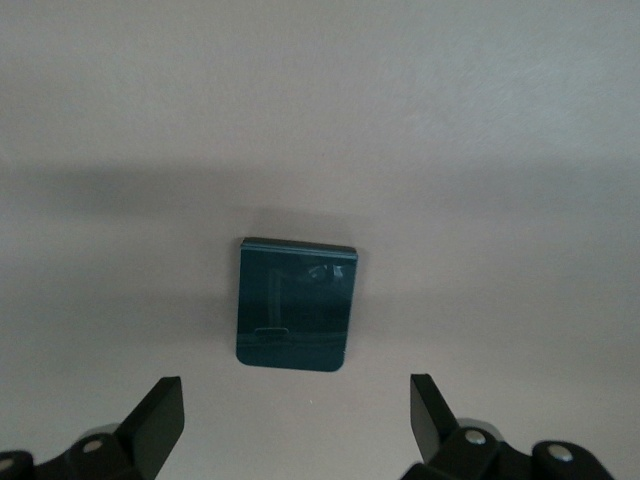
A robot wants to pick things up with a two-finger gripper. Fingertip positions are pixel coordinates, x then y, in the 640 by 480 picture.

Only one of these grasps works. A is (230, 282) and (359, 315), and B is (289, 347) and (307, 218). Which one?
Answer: A

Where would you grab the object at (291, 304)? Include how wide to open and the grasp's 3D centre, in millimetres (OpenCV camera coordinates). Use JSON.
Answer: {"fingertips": [[226, 296], [364, 310]], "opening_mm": 90, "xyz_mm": [-17, 40, 252]}

